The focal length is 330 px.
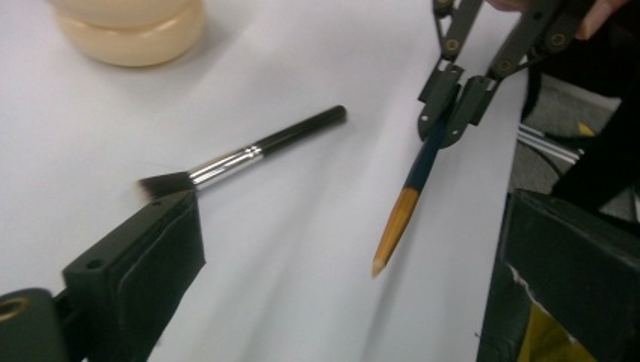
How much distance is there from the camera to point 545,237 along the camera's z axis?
0.077 m

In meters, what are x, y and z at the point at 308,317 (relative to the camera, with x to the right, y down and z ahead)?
(-0.005, 0.074, 0.175)

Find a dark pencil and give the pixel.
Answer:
(411, 193)

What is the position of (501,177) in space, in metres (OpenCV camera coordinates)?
(0.138, -0.002, 0.245)

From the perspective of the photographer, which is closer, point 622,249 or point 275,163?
point 622,249

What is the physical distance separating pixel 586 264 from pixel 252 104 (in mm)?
217

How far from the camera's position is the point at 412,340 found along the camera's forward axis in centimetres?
17.7

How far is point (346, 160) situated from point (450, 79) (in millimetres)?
92

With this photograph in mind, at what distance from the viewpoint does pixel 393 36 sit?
0.311 meters

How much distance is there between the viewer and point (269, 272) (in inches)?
7.24

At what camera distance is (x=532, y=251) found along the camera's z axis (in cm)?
8.1

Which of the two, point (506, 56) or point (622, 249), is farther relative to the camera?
point (506, 56)

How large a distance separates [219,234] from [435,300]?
0.132 metres

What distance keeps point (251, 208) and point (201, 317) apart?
0.216 ft

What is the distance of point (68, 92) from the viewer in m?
0.223

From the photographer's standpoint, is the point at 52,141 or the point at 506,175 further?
the point at 506,175

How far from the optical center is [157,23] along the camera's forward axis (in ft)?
0.715

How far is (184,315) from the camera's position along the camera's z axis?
0.544 feet
